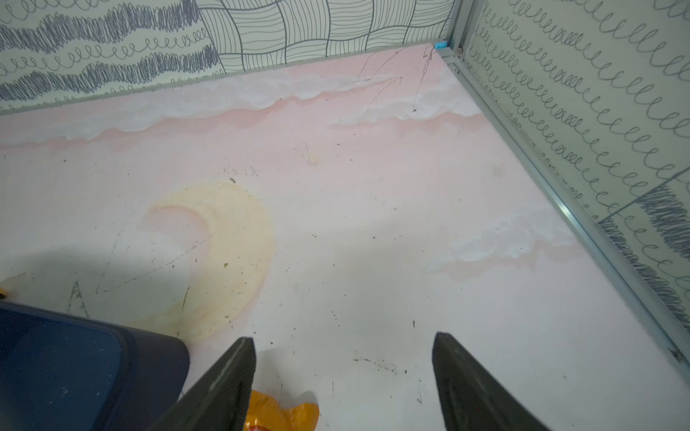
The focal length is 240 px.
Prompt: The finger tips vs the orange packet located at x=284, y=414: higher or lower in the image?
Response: higher

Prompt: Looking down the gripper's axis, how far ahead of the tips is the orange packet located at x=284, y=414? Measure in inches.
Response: 0.9in

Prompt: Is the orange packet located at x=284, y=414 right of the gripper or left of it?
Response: left

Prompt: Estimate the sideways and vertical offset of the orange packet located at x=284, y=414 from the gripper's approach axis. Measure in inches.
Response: left 1.5in, down 3.7in

